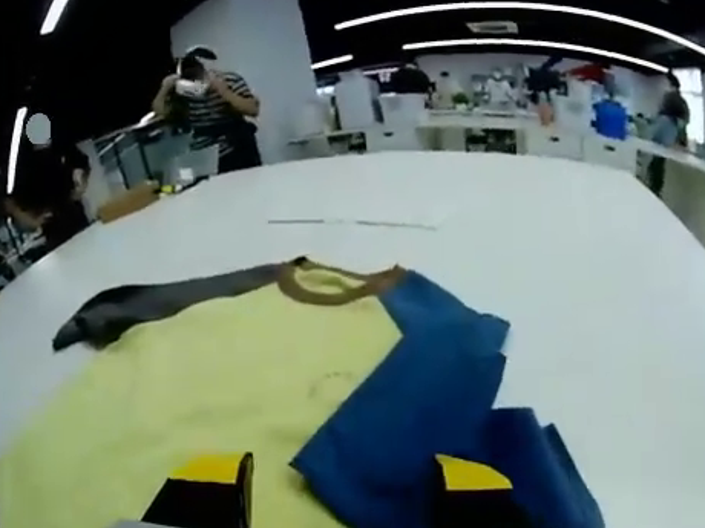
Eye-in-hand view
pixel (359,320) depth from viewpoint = 10in
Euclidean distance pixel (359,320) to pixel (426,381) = 3in
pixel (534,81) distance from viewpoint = 151in
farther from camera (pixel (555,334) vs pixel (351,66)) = Pixel (351,66)
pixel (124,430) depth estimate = 7in
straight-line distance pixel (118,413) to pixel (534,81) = 218in
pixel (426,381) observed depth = 7in
